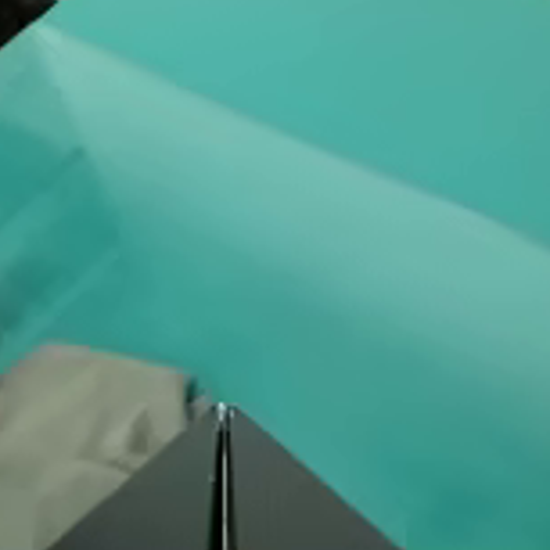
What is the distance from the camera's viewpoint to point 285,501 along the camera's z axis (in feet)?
0.393

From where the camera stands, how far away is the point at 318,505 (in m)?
0.120

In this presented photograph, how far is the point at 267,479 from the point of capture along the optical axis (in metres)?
0.128

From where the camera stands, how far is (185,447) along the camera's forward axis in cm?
14.2

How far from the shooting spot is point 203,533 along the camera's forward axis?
4.65 inches

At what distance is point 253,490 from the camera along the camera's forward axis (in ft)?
0.408

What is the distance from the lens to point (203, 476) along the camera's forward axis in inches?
5.22

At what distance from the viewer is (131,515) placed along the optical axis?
0.374 ft

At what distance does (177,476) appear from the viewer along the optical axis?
0.129 meters
